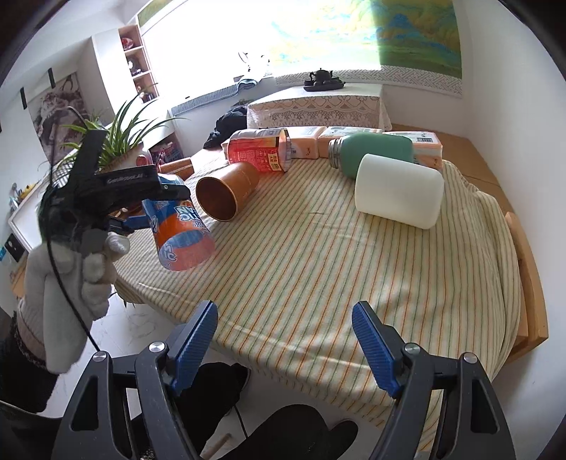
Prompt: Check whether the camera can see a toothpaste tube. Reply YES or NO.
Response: NO.

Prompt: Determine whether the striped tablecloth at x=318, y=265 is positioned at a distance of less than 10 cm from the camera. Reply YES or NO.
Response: NO.

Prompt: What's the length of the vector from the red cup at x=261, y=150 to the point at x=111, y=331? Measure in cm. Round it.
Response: The straight-line distance between the red cup at x=261, y=150 and the point at x=111, y=331 is 153 cm.

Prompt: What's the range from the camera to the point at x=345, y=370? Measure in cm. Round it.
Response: Measured from the camera, the point at x=345, y=370 is 15 cm away.

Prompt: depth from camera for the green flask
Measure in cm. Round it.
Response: Seen from the camera, the green flask lies at a depth of 23 cm.

